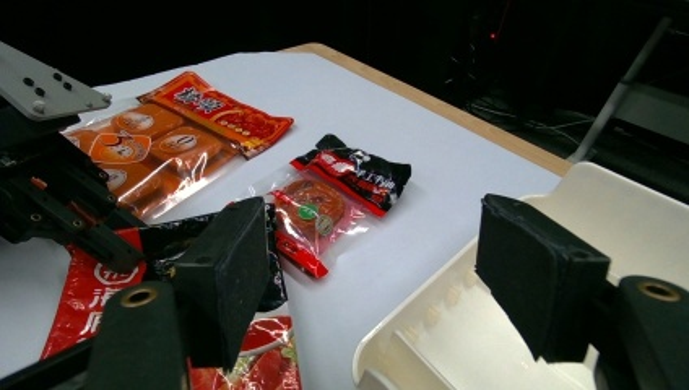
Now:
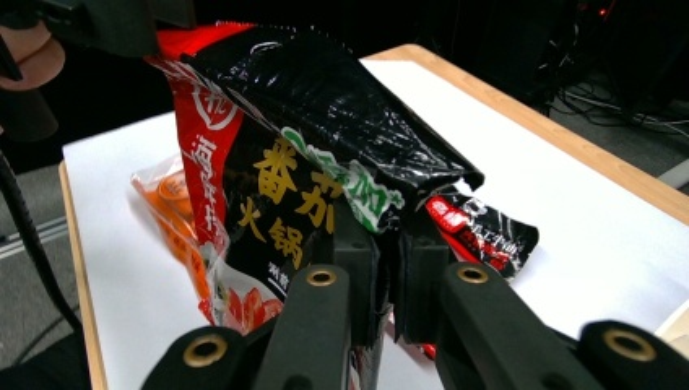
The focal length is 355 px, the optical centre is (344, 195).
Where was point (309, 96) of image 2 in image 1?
moved
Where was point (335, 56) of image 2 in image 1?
moved
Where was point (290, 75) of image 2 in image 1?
moved
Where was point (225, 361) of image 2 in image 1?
on the gripper
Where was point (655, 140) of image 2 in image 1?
[546, 142]
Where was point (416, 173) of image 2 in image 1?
moved
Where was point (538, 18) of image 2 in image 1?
[439, 37]
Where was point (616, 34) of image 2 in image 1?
[506, 55]
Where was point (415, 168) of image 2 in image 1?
moved
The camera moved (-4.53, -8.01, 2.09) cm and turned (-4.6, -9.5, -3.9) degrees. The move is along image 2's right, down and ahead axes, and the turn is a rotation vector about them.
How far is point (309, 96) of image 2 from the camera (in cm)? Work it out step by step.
In image 1: it moved, so can't triangulate
Depth: about 9.3 cm
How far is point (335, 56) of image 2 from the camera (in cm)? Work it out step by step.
In image 1: it moved, so can't triangulate
Depth: about 10.3 cm
